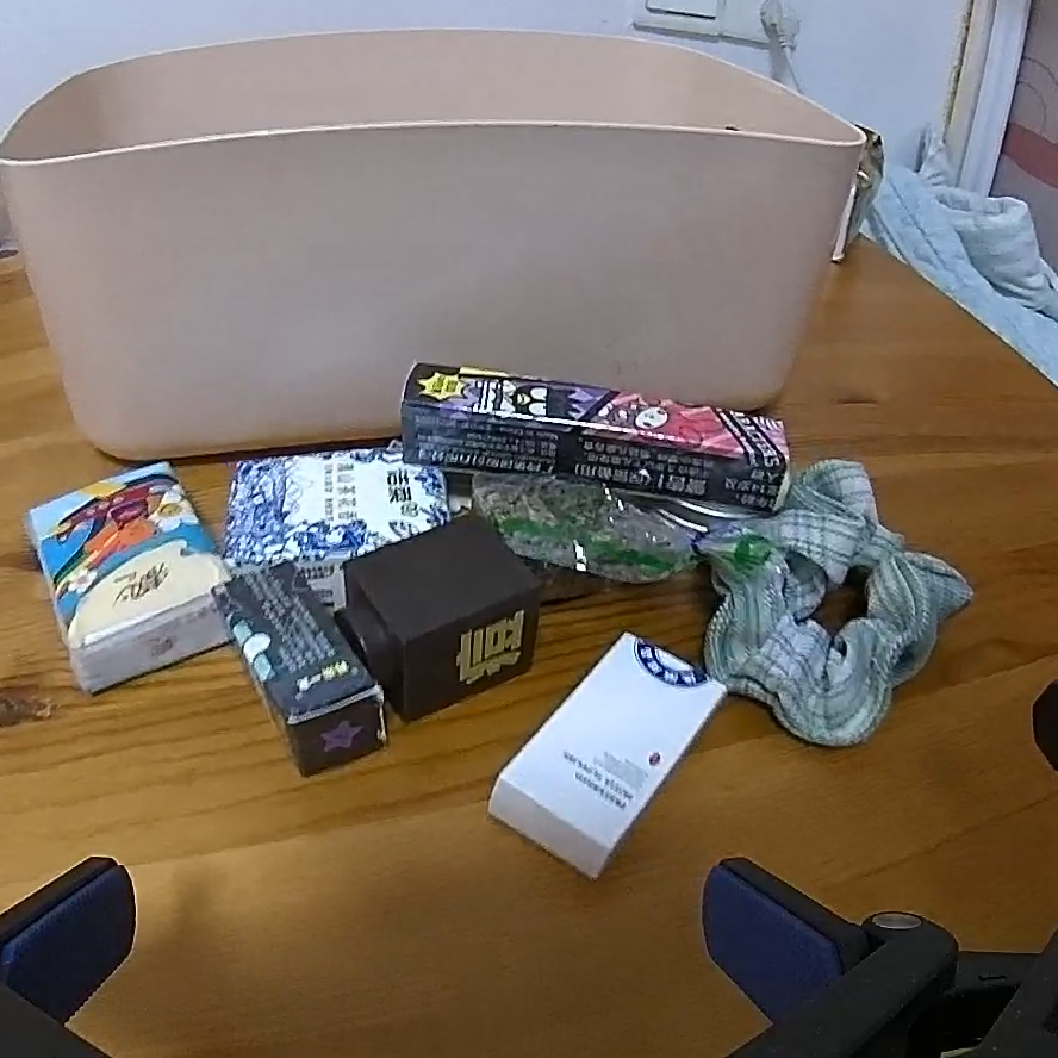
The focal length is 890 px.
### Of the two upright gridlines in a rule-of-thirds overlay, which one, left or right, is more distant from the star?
right

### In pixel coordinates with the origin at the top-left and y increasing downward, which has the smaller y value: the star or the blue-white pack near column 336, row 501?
the blue-white pack

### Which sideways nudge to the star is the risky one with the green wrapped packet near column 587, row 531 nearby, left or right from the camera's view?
right

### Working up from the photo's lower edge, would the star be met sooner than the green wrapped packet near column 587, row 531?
yes

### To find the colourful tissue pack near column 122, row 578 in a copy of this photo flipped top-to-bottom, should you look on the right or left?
left

